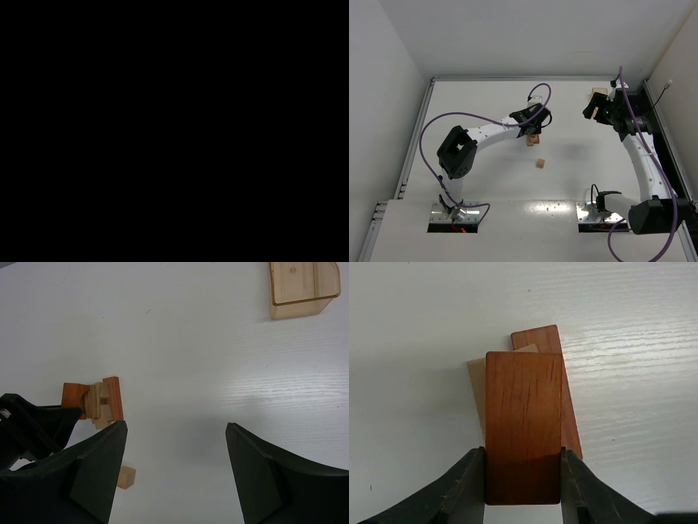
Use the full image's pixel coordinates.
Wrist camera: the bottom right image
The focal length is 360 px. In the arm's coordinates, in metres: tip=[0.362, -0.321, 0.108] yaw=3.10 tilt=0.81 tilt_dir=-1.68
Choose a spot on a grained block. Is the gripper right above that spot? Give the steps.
Grained block: pixel (522, 428)
Spot straight below the gripper: (522, 458)
Error right in the image ~ -0.001 m
Error up in the image ~ 0.013 m
Image right, in the arm's axes = (cos(yaw), sin(yaw)) = (cos(3.10), sin(3.10)) = (-0.999, 0.042)
Image up, in the arm's axes = (-sin(yaw), cos(yaw)) = (-0.042, -0.999)
Move = error right * image right + error up * image up = -0.001 * (-0.999, 0.042) + 0.013 * (-0.042, -0.999) = (0.000, -0.013) m
New position = tip + move = (0.362, -0.321) + (0.000, -0.013) = (0.362, -0.334) m
Length of the move = sqrt(0.000**2 + (-0.013)**2) = 0.013 m
Lined up (within 0.02 m)? 0.013 < 0.02, so yes
